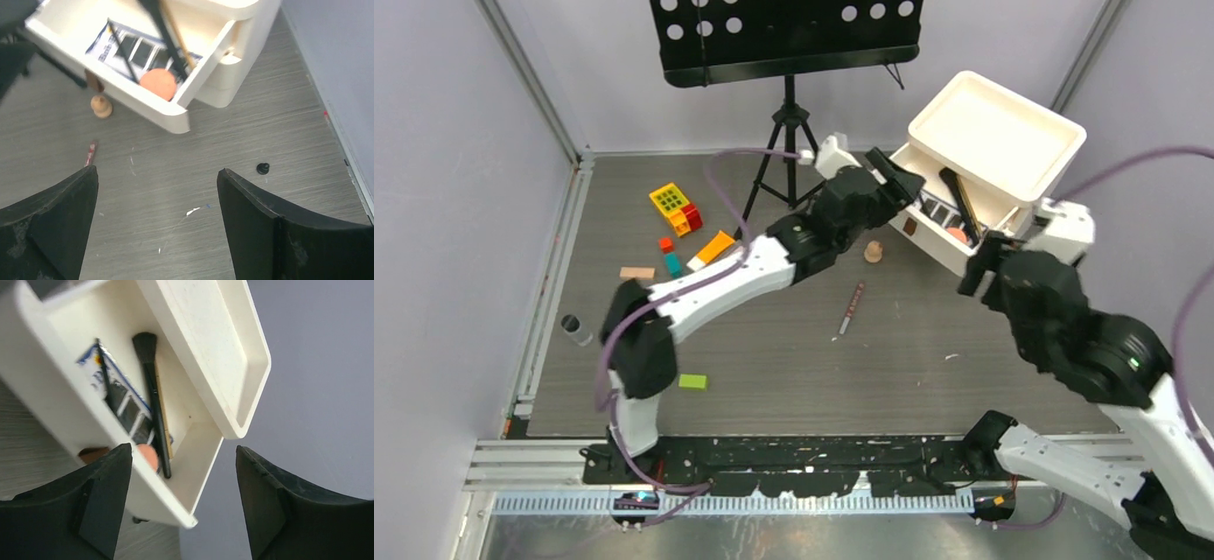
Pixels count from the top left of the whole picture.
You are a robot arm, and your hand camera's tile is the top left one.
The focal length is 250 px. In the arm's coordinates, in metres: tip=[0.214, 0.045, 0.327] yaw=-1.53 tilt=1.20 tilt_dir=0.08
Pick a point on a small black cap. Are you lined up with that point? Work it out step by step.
Small black cap: at (263, 168)
Spot straight below the gripper: (181, 209)
Error right in the image ≈ 0.149 m
Error up in the image ≈ 0.067 m
Image right, in the arm's axes = (cos(yaw), sin(yaw)) = (cos(-1.53), sin(-1.53)) = (0.041, -0.999)
Image up, in the arm's axes = (-sin(yaw), cos(yaw)) = (0.999, 0.041)
Move = error right · image right + error up · image up = 0.149 · (0.041, -0.999) + 0.067 · (0.999, 0.041) = (0.073, -0.146) m
Goal = tip + move = (0.214, 0.045) + (0.073, -0.146) = (0.287, -0.101) m
Distance to move = √(0.073² + (-0.146)²) = 0.163 m
Lined up (within 0.02 m)? 0.163 ≥ 0.02, so no
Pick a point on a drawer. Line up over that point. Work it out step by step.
Drawer: at (148, 110)
Spot straight below the gripper: (181, 209)
Error right in the image ≈ -0.028 m
Error up in the image ≈ 0.107 m
Image right, in the arm's axes = (cos(yaw), sin(yaw)) = (cos(-1.53), sin(-1.53)) = (0.041, -0.999)
Image up, in the arm's axes = (-sin(yaw), cos(yaw)) = (0.999, 0.041)
Move = error right · image right + error up · image up = -0.028 · (0.041, -0.999) + 0.107 · (0.999, 0.041) = (0.106, 0.032) m
Goal = tip + move = (0.214, 0.045) + (0.106, 0.032) = (0.320, 0.077) m
Distance to move = √(0.106² + 0.032²) = 0.111 m
Lined up before moving (within 0.02 m)? 0.111 ≥ 0.02, so no
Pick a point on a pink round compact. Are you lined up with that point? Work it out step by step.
Pink round compact: at (158, 83)
Spot straight below the gripper: (181, 209)
Error right in the image ≈ -0.018 m
Error up in the image ≈ 0.156 m
Image right, in the arm's axes = (cos(yaw), sin(yaw)) = (cos(-1.53), sin(-1.53)) = (0.041, -0.999)
Image up, in the arm's axes = (-sin(yaw), cos(yaw)) = (0.999, 0.041)
Move = error right · image right + error up · image up = -0.018 · (0.041, -0.999) + 0.156 · (0.999, 0.041) = (0.155, 0.024) m
Goal = tip + move = (0.214, 0.045) + (0.155, 0.024) = (0.369, 0.069) m
Distance to move = √(0.155² + 0.024²) = 0.157 m
Lined up (within 0.02 m)? 0.157 ≥ 0.02, so no
